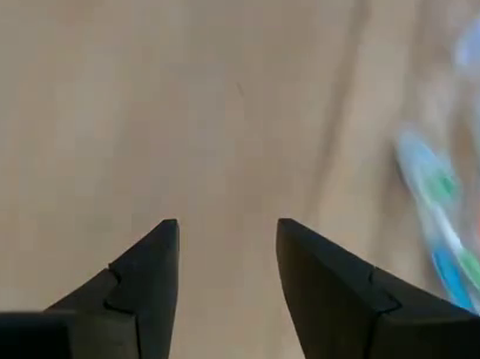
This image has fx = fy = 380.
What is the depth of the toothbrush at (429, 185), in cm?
23.6
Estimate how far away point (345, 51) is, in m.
0.23
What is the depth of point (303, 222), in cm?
20.8
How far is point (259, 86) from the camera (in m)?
0.21
